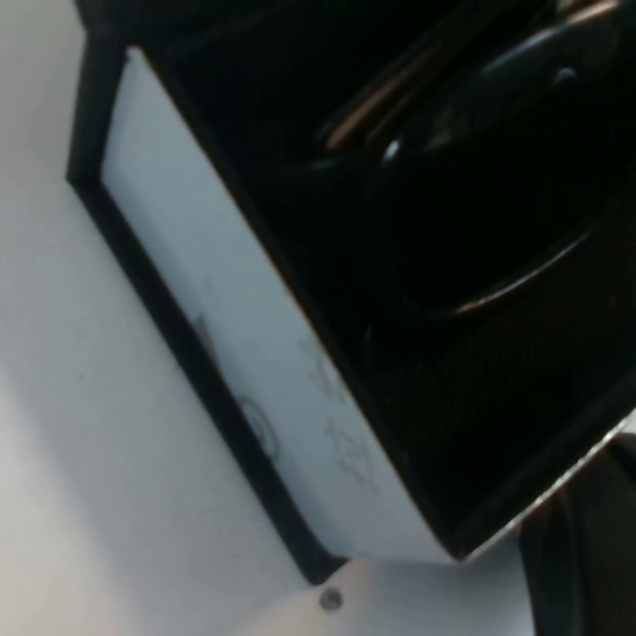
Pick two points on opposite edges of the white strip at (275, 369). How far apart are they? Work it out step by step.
Real span ≈ 6.1 cm
Endpoints: (115, 105), (389, 558)
Apparent span = √((389 − 115)² + (558 − 105)²) = 529 px
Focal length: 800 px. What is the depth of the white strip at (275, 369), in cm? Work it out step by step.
Distance = focal length × real span ÷ apparent span = 800 × 6.1 ÷ 529 = 9.2 cm
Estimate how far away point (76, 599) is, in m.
0.10
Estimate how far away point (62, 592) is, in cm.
9.9
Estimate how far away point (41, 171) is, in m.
0.11
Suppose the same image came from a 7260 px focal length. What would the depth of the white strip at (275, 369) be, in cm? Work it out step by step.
Distance = focal length × real span ÷ apparent span = 7260 × 6.1 ÷ 529 = 83.7 cm
